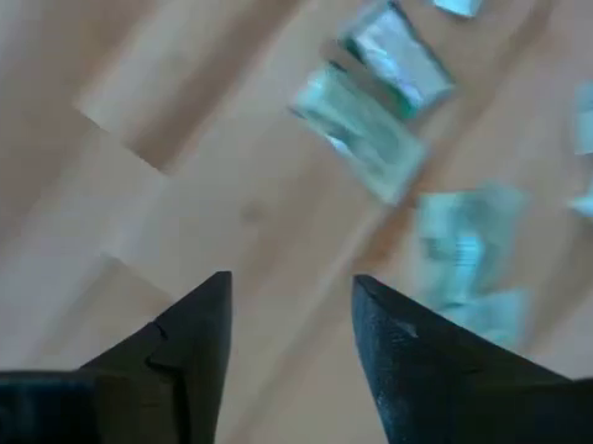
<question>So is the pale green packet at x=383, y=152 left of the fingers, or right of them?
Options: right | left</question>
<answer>right</answer>
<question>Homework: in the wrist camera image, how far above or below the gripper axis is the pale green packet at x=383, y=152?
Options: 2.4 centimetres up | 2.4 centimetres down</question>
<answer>2.4 centimetres up</answer>
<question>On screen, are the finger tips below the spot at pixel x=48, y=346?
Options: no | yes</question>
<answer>no</answer>
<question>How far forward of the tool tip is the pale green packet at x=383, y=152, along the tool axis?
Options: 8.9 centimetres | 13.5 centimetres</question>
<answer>8.9 centimetres</answer>
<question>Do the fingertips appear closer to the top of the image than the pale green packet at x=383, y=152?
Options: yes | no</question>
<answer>no</answer>
